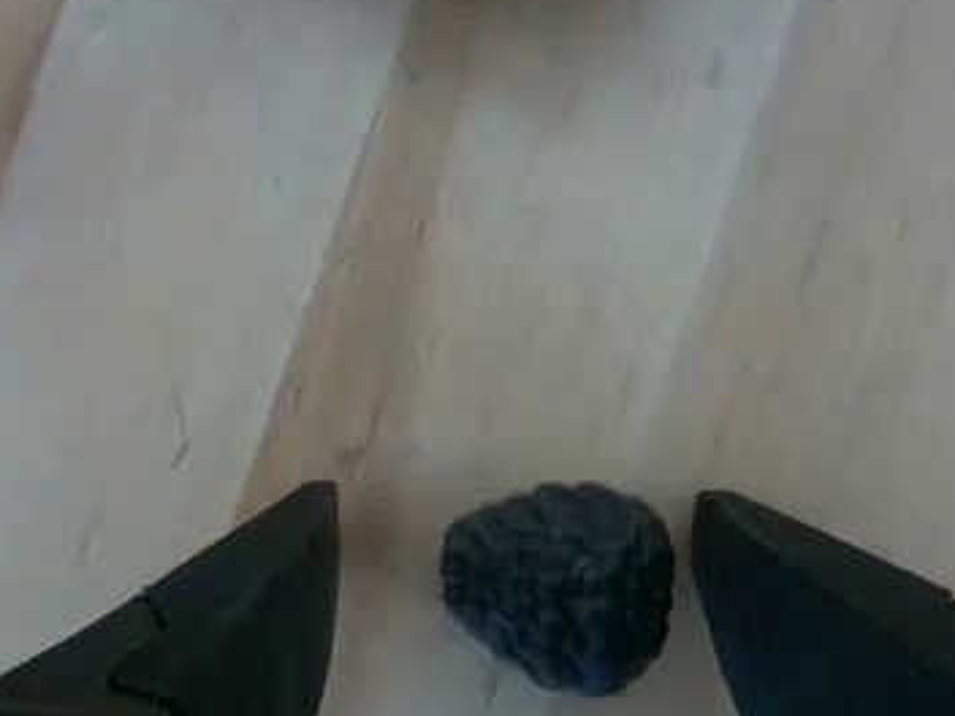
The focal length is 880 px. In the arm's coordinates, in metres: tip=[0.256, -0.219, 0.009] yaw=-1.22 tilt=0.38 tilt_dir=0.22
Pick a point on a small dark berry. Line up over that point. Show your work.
Small dark berry: pixel (565, 584)
Going straight down, the gripper lands at: (520, 521)
Offset right in the picture ≈ 0.003 m
Offset up in the picture ≈ -0.004 m
Picture right, in the arm's axes = (cos(yaw), sin(yaw)) = (cos(-1.22), sin(-1.22)) = (0.344, -0.939)
Picture up, in the arm's axes = (-sin(yaw), cos(yaw)) = (0.939, 0.344)
Move = offset right · picture right + offset up · picture up = 0.003 · (0.344, -0.939) + (-0.004) · (0.939, 0.344) = (-0.003, -0.004) m
Goal = tip + move = (0.256, -0.219) + (-0.003, -0.004) = (0.253, -0.223) m
Distance to move = √((-0.003)² + (-0.004)²) = 0.005 m
Lined up already (within 0.02 m)? 0.005 < 0.02, so yes
